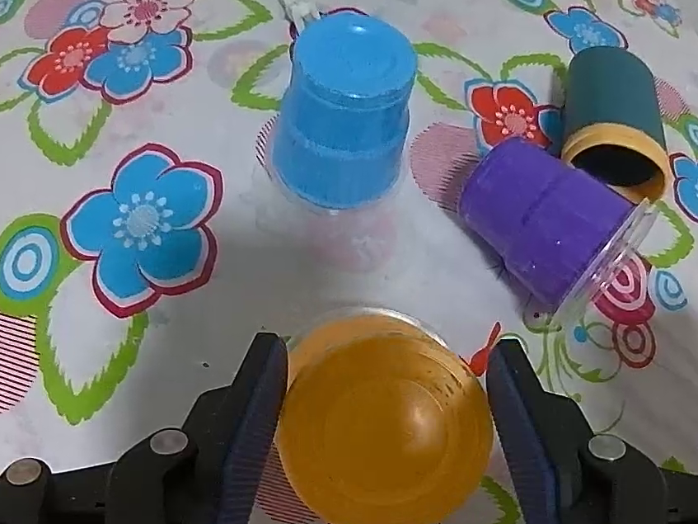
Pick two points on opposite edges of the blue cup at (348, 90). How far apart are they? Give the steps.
Real size: about 9.5 cm
Endpoints: (324, 209), (365, 14)
Apparent size = sqrt((365 - 324)^2 + (209 - 14)^2) = 199 px
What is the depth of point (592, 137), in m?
0.26
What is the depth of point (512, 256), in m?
0.23
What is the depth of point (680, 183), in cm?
32.2
